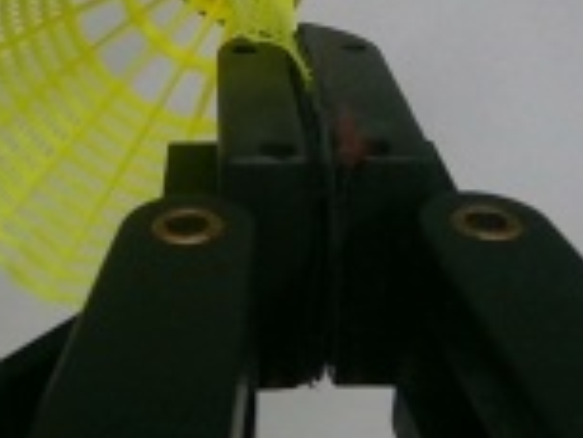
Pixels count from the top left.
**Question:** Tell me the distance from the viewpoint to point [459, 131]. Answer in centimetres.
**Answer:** The camera is 24.3 centimetres from point [459, 131].

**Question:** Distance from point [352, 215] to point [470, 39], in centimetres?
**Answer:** 17.5 centimetres or so.

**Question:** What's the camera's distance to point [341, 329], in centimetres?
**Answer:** Its depth is about 9.1 centimetres.

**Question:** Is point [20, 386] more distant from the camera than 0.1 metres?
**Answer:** No

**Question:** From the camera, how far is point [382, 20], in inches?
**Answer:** Around 9.7 inches.

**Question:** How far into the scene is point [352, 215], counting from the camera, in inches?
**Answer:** Approximately 3.5 inches.

